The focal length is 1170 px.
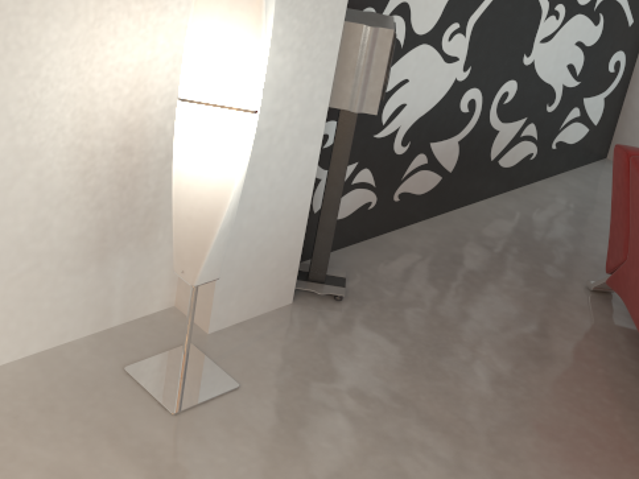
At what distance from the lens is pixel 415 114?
4.75 m

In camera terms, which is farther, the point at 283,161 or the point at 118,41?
the point at 283,161

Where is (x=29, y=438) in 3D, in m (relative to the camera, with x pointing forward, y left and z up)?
(3.58, 0.87, -0.59)

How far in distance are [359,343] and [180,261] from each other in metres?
0.89

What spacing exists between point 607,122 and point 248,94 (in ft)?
10.2

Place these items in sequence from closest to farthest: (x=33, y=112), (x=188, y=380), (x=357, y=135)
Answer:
(x=33, y=112)
(x=188, y=380)
(x=357, y=135)

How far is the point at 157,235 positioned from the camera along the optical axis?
4.06 m

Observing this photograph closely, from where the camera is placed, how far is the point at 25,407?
3697mm

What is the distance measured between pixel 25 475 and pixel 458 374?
1.56 meters

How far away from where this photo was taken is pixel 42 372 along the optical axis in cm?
385

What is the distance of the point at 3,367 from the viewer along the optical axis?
12.6 feet

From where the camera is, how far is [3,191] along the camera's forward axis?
3512mm

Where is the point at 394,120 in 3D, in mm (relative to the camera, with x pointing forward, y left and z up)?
(4669, -299, 477)

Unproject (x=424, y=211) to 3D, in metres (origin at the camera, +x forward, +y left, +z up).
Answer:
(5.14, -0.46, 0.12)

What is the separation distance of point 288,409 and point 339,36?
49.2 inches

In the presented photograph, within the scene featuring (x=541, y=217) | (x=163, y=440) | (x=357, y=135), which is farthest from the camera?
(x=541, y=217)

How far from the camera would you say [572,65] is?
5.41 meters

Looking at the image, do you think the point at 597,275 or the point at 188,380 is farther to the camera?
the point at 597,275

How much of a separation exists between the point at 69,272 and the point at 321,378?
926mm

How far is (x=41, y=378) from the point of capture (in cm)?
383

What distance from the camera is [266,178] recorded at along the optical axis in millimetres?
3988

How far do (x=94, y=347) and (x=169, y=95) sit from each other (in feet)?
2.97

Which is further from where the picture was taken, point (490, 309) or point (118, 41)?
point (490, 309)
